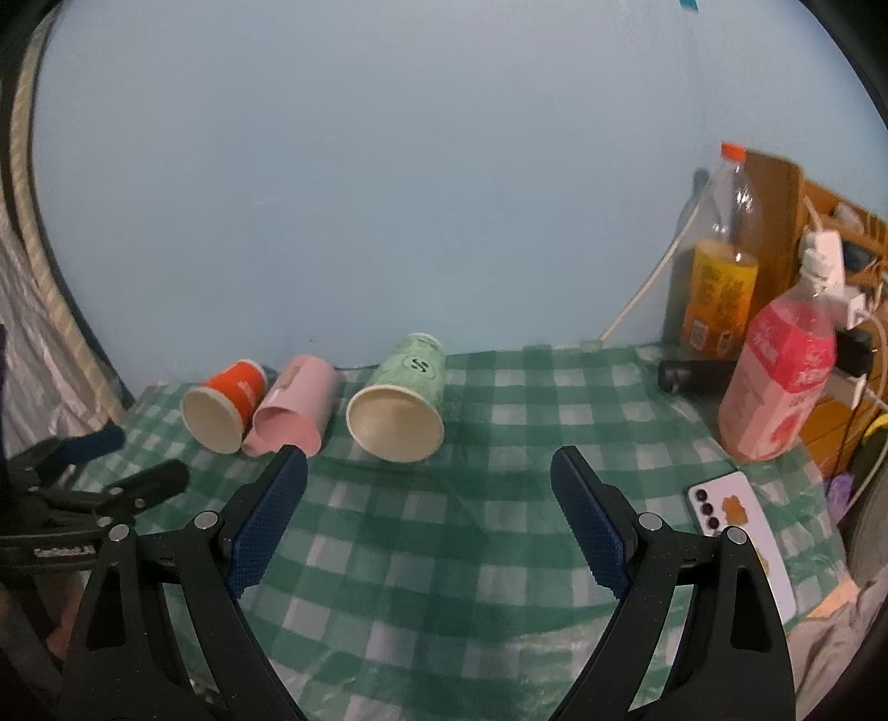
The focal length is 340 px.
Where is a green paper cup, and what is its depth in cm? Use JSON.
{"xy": [393, 416], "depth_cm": 31.1}
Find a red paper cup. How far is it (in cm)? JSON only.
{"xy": [217, 409], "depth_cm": 32.5}
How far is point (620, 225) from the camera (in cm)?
31.7
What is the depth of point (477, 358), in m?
0.425
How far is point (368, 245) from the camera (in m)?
0.360
